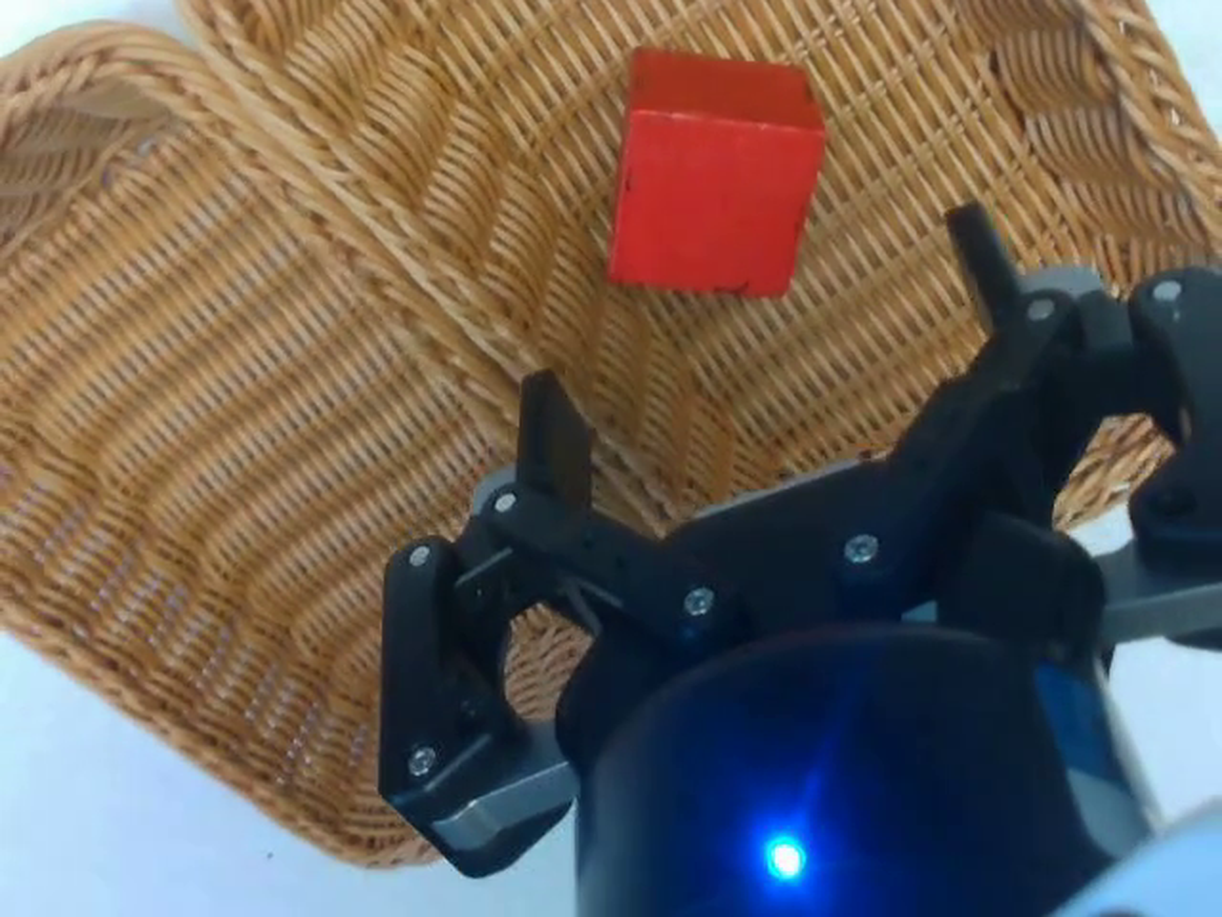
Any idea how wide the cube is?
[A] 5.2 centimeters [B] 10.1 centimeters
A
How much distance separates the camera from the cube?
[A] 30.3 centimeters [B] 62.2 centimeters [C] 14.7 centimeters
A
